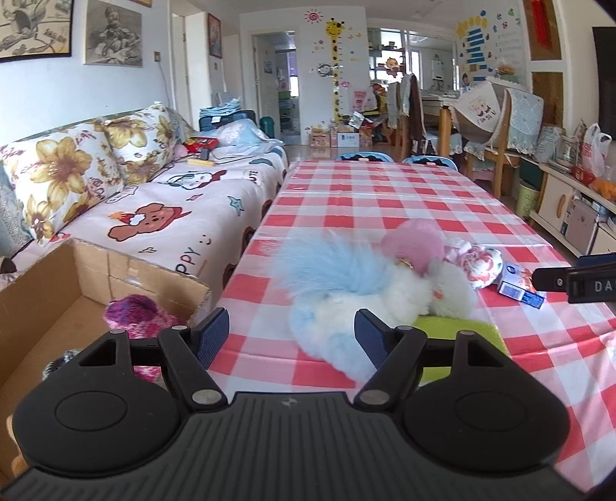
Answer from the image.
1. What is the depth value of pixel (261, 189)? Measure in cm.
Around 116.3 cm.
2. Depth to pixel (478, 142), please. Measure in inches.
Around 67.6 in.
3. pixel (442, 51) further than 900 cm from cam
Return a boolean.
False
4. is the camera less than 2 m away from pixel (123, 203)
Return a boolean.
True
